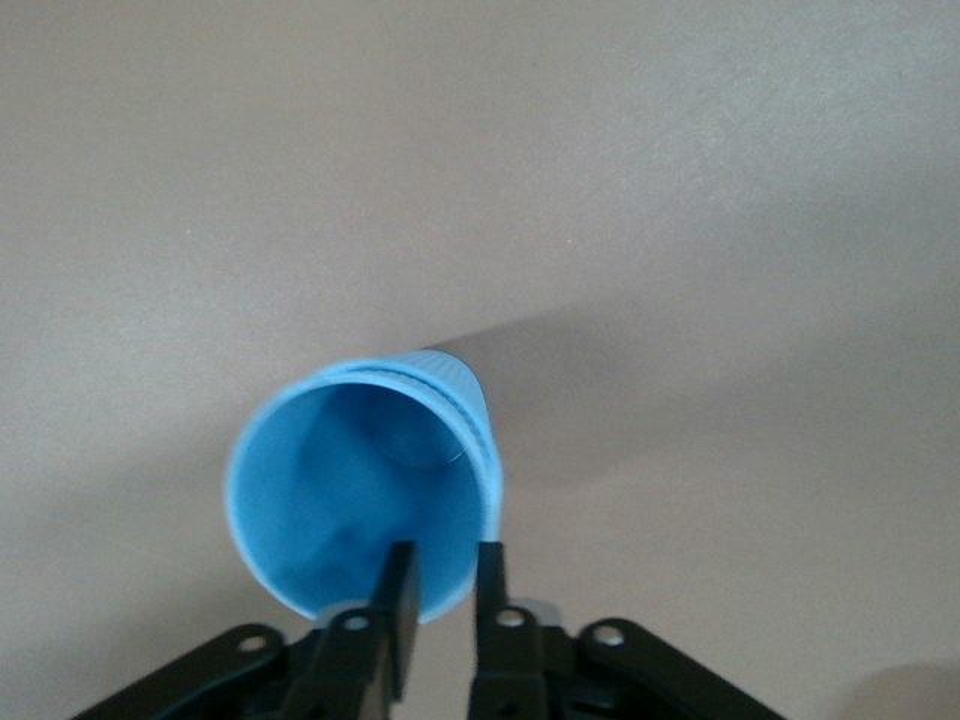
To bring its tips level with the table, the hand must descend 13.6 cm.
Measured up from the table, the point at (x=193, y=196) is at 0.0 cm.
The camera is 28.6 cm above the table.
